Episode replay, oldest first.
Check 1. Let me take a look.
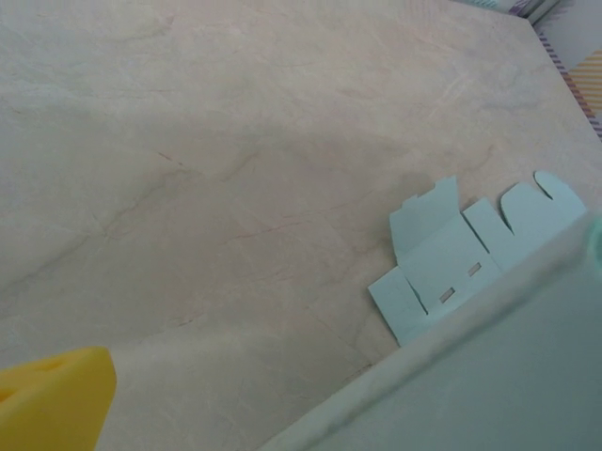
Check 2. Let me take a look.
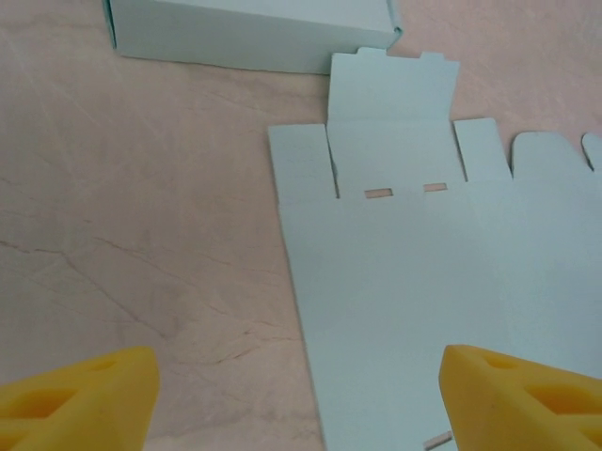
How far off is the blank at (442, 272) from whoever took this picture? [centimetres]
23.2 cm
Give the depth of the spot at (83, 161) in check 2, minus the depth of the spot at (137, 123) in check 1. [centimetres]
-8.4 cm
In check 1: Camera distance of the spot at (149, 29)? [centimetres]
29.6 cm
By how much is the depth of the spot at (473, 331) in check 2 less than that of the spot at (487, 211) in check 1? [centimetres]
13.0 cm
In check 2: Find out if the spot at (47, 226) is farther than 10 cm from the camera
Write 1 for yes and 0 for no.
1
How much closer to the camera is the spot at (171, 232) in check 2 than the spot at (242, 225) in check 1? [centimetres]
7.7 cm
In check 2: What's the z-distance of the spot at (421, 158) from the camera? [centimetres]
24.7 cm
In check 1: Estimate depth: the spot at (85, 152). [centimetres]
23.6 cm
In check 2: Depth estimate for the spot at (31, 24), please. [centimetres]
17.9 cm
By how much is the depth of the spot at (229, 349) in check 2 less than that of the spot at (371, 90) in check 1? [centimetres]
19.2 cm
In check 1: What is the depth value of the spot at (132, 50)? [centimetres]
28.1 cm
